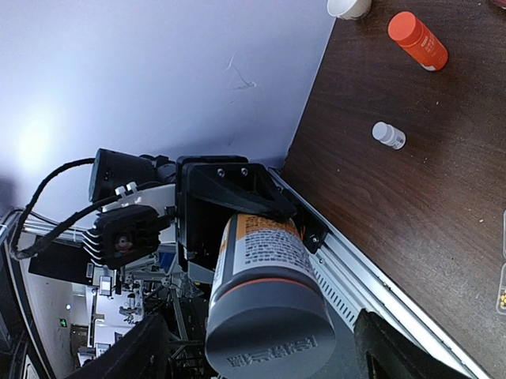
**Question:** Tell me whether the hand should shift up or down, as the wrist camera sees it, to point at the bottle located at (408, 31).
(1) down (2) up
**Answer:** 2

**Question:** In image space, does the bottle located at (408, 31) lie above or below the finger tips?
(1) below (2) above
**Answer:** 2

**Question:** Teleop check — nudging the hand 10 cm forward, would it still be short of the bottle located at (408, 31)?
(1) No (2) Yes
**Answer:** 2

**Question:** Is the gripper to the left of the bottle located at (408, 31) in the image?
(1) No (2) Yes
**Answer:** 2

